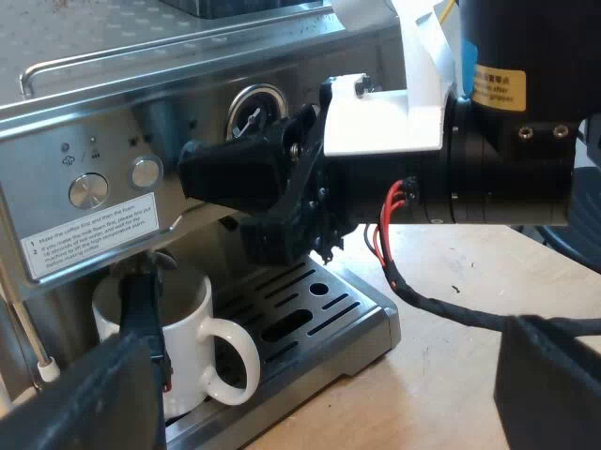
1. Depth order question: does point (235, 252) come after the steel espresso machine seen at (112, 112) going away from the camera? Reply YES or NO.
YES
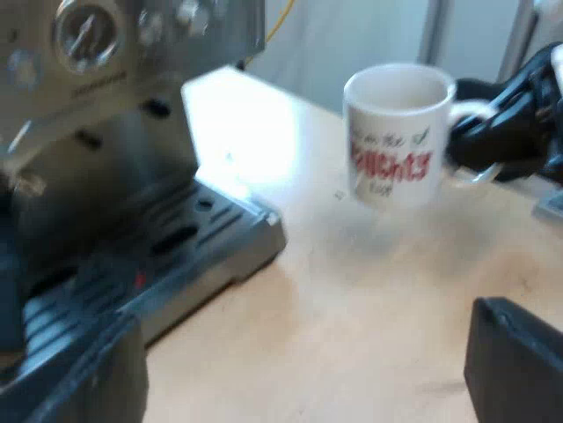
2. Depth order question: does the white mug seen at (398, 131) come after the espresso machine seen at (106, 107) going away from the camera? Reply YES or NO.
YES
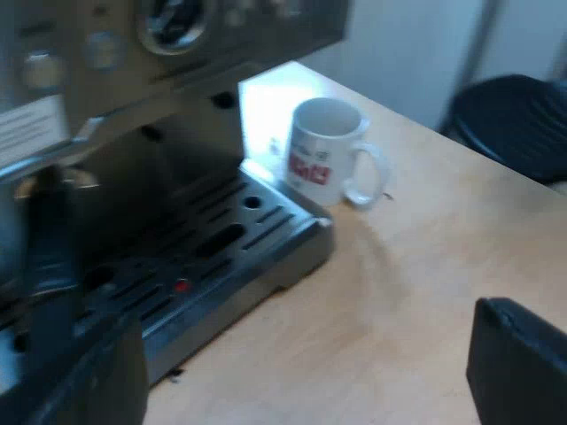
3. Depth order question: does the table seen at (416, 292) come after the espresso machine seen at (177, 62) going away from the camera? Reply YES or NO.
YES
